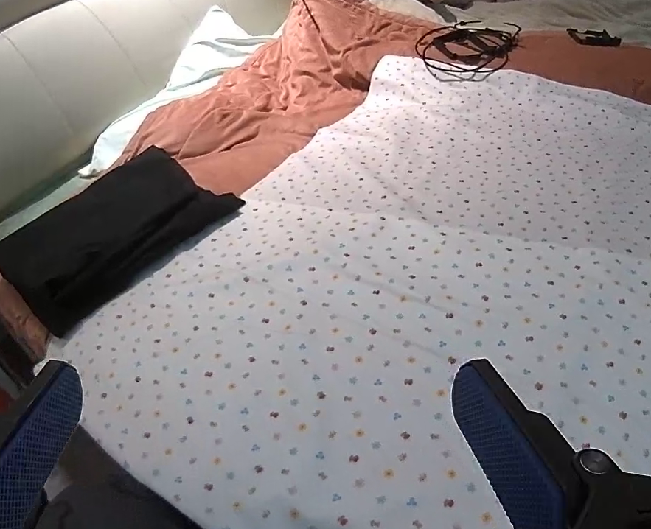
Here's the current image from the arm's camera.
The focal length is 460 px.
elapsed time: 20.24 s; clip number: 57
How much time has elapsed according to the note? The elapsed time is 20.24 s.
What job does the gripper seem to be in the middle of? Probably handling or folding cloth on a bed
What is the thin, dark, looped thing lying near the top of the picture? A coiled black cable
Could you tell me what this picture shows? A white sheet with a small colourful print is spread over a bed, with a folded black cloth, a rumpled reddish-orange cover and a coiled cable around it, and two blue-padded gripper fingers in the foreground.
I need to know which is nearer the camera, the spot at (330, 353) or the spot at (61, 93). the spot at (330, 353)
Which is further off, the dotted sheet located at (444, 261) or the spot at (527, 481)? the dotted sheet located at (444, 261)
